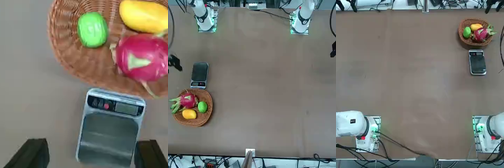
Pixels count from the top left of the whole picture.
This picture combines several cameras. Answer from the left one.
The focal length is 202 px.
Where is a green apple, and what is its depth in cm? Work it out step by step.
Location: (92, 29)
Opposite edges: (92, 12), (92, 48)
Size in pixels = 48 - 12 = 36 px
Real size ≈ 7.3 cm
Distance from the camera = focal length · real size / size in pixels = 202 · 7.3 / 36 = 41.0 cm
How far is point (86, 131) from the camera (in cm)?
50.7
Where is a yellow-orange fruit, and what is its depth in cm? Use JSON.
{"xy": [145, 16], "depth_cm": 41.0}
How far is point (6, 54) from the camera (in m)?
0.505
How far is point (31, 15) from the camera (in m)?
0.485
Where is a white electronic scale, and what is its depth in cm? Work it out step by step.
Location: (110, 129)
Opposite edges: (81, 123), (139, 135)
Size in pixels = √((139 - 81)² + (135 - 123)²) = 59 px
Real size ≈ 14.9 cm
Distance from the camera = focal length · real size / size in pixels = 202 · 14.9 / 59 = 51.0 cm
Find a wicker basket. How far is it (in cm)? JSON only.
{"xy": [68, 22], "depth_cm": 46.6}
